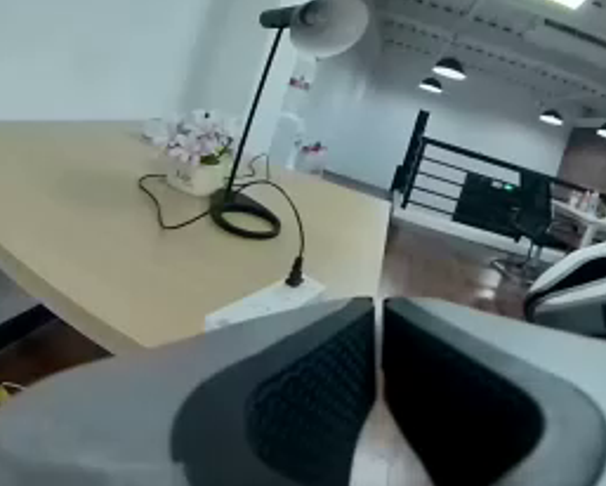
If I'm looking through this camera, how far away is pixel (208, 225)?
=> 0.642 m
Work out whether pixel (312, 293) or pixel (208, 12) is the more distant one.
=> pixel (208, 12)
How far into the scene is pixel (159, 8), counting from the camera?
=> 1.026 m
